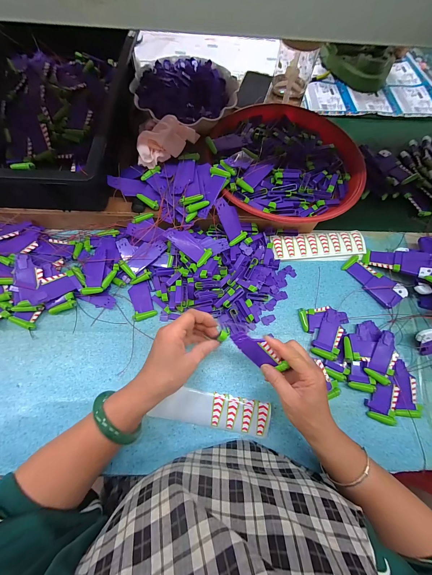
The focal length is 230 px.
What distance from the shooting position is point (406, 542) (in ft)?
0.87

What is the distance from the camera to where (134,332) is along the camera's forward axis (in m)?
0.42

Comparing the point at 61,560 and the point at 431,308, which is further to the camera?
the point at 431,308

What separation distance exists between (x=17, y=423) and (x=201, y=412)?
28.4 cm

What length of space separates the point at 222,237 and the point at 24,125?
1.462 feet

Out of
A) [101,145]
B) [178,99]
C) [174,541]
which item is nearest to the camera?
[174,541]

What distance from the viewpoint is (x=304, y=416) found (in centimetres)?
28.7

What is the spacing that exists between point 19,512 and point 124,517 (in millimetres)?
124

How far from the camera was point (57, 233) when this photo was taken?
1.577 ft

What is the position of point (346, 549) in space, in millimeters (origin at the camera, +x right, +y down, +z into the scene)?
(112, 226, 201)

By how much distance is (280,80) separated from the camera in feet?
1.73

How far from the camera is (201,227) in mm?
470

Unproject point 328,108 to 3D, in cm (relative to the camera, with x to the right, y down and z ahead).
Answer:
(32.9, -52.7, 68.5)

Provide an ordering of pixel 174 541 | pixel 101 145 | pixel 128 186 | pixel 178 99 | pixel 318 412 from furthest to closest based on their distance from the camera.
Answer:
pixel 178 99 → pixel 128 186 → pixel 101 145 → pixel 318 412 → pixel 174 541

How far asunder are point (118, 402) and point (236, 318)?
227 millimetres

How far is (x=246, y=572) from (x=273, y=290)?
1.187 feet

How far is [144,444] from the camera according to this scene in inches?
14.30

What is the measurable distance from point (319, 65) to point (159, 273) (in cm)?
88.5

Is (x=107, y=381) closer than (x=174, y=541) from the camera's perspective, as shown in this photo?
No

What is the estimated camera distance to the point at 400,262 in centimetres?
45.6

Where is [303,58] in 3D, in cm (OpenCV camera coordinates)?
(19.6, -51.2, 52.1)

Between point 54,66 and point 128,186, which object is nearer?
point 128,186

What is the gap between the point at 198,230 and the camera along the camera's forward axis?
47.4 centimetres
